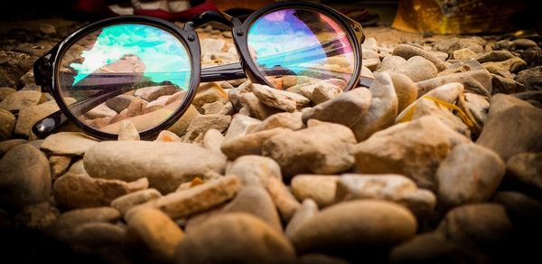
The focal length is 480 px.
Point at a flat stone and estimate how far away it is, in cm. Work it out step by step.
Location: (152, 163)
Opposite edges: (83, 159), (224, 165)
Apparent size = sqrt((224 - 83)^2 + (165 - 159)^2) = 141 px
True size: about 5.0 cm
Distance from the camera = focal length * true size / apparent size = 480 * 5.0 / 141 = 17.0 cm
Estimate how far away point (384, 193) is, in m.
0.14
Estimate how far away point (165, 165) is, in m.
0.17
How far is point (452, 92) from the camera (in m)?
0.19
